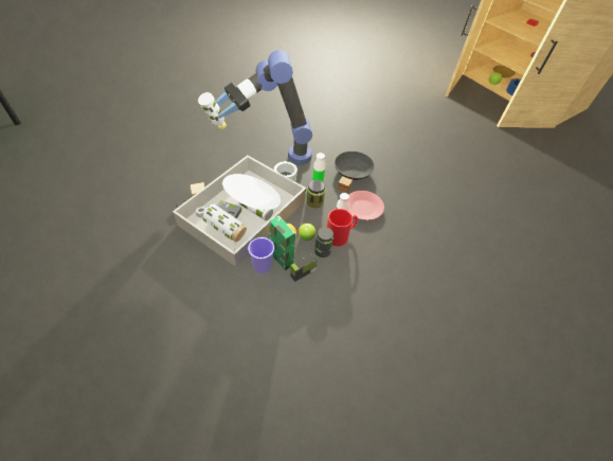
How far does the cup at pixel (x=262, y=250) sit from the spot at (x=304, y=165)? Close to 52 centimeters.
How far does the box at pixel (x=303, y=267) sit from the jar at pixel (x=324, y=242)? Close to 11 centimeters.
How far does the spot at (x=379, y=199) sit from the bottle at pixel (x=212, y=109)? Close to 73 centimeters.
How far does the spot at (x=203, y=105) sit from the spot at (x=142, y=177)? Close to 43 centimeters.
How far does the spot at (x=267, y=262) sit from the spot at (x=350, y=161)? Close to 67 centimeters.
